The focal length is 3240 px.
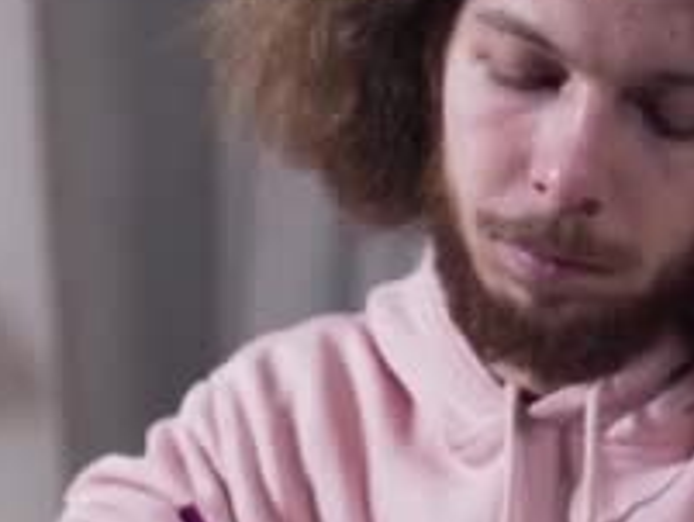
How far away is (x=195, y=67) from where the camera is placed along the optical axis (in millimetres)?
3491

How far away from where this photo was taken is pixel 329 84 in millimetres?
1977

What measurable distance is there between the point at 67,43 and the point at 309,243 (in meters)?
0.47

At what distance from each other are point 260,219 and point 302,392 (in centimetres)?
147

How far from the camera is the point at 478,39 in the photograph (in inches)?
68.0

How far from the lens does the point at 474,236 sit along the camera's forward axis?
67.1 inches

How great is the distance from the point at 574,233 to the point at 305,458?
0.23 m

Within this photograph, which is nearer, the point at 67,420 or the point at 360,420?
the point at 360,420

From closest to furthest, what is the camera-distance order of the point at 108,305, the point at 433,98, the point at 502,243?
the point at 502,243
the point at 433,98
the point at 108,305

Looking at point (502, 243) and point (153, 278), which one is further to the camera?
point (153, 278)

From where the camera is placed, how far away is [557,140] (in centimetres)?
165

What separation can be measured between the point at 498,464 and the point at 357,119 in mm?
319

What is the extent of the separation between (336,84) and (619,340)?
340mm

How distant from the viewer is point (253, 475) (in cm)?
179

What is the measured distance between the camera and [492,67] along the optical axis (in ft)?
5.60

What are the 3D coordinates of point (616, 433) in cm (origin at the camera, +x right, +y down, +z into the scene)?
(14, 9, 172)

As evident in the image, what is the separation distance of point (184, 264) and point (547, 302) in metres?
1.86

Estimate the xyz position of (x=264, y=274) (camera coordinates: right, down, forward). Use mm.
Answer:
(-84, 14, 3267)

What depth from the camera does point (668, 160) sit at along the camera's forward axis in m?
1.68

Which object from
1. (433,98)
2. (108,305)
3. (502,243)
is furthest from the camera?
(108,305)

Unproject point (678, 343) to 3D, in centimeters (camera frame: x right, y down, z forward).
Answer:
(18, 4, 174)

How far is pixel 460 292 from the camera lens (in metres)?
1.77

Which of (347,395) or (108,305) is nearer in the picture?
(347,395)
